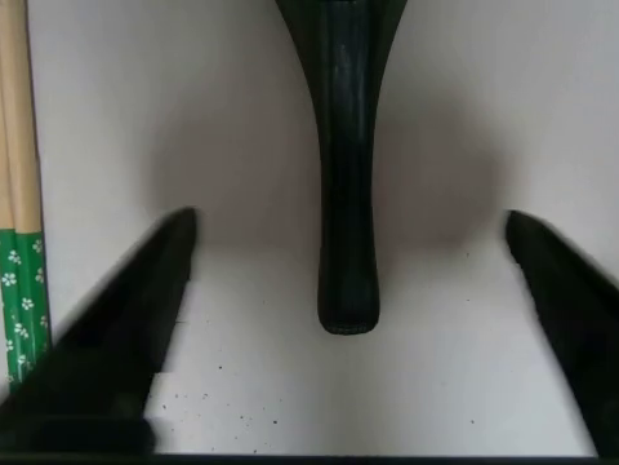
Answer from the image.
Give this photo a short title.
Black handle on a pale surface

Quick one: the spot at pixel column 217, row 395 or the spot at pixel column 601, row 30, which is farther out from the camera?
The spot at pixel column 217, row 395

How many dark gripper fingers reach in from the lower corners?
There are two gripper fingers.

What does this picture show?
A black utensil handle points down between two dark gripper fingers on a pale, speckled surface, with wooden sticks that have green patterned ends at the left.

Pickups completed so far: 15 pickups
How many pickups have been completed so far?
15 pickups

